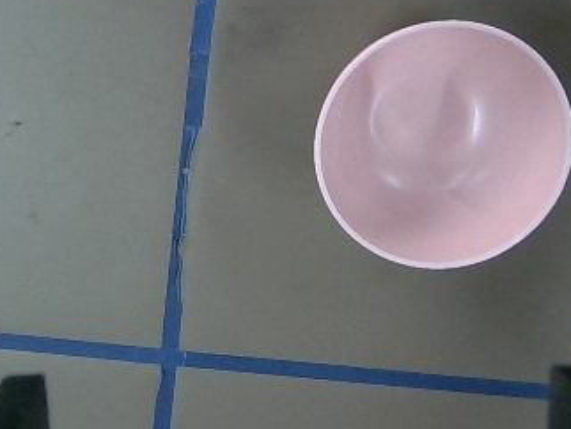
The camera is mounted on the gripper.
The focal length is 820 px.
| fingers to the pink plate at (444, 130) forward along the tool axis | 27 centimeters |
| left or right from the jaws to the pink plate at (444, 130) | right |
